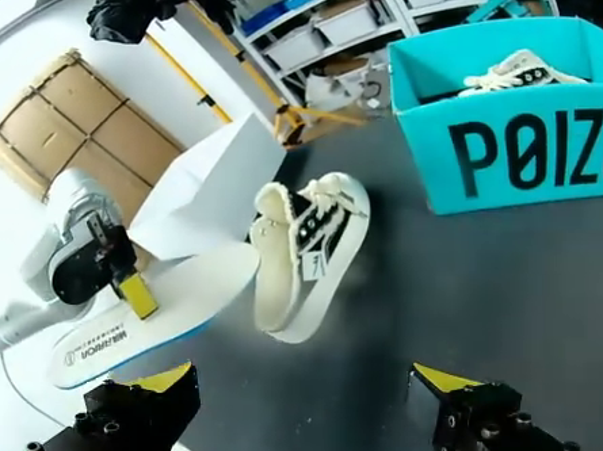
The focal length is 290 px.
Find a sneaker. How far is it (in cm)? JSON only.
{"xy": [308, 236], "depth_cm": 33.2}
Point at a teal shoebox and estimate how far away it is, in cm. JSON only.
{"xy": [518, 145], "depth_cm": 20.7}
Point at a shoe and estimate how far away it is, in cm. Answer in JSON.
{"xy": [507, 73], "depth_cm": 26.6}
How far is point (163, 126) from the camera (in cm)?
159.9
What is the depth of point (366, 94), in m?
1.56
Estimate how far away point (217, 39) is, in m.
1.63
